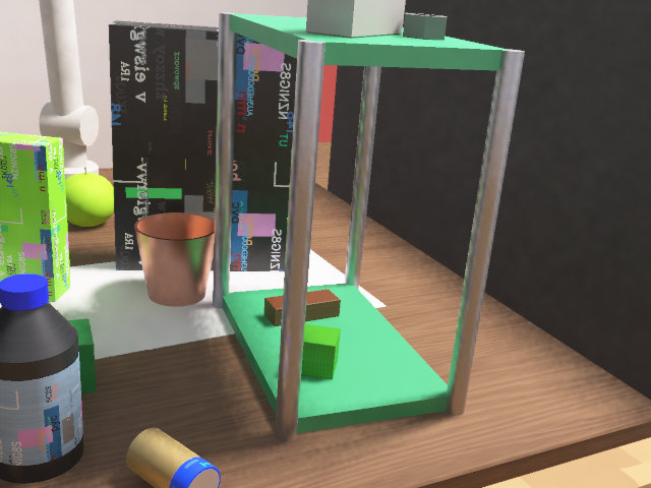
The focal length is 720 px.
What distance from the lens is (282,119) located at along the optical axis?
80.3cm

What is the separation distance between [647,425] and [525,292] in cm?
34.5

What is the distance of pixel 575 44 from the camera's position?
0.842 meters

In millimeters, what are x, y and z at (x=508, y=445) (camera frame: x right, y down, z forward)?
(146, 162, 575)

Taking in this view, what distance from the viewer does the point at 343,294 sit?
31.02 inches

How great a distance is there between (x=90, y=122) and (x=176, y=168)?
0.360 meters

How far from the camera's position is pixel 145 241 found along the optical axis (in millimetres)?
730

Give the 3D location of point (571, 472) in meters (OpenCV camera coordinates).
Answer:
(0.088, 0.082, 0.258)

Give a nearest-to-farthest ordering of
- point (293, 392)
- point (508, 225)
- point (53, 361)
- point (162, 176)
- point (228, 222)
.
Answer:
point (53, 361) → point (293, 392) → point (228, 222) → point (162, 176) → point (508, 225)

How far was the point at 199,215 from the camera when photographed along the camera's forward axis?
2.717ft

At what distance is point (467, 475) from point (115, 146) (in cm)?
50.2

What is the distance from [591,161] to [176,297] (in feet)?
1.634

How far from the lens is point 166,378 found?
629mm

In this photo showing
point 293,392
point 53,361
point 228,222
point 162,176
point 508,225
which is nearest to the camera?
point 53,361

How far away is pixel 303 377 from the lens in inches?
24.39

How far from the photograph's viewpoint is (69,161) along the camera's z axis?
43.08 inches

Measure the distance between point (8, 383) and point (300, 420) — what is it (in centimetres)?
21.6

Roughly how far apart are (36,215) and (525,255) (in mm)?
604

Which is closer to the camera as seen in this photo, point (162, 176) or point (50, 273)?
point (50, 273)

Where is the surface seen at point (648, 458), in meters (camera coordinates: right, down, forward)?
(0.121, 0.080, 0.269)

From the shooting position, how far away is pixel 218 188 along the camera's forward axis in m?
0.719
